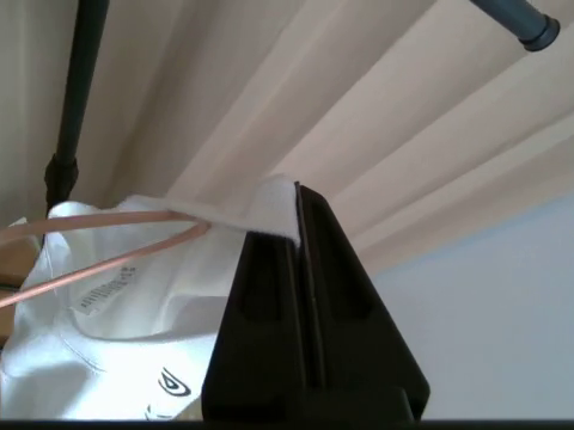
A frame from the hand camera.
Query: What depth does the camera see pixel (404, 272) at? Measure in cm.
Result: Approximately 118.3 centimetres.
Query: So which is further, pixel (292, 69) or pixel (79, 54)?
Result: Pixel (292, 69).
Query: Camera-to-pixel (164, 123) range? Measure in cm.
Result: Approximately 70.6 centimetres.
Query: Which object, pixel (195, 54) or pixel (138, 174), has more distance to the camera?
Result: Pixel (138, 174).
Query: How far apart, point to point, are pixel (404, 272) and pixel (79, 54)? Measure in cm.
Result: Approximately 107.5 centimetres.
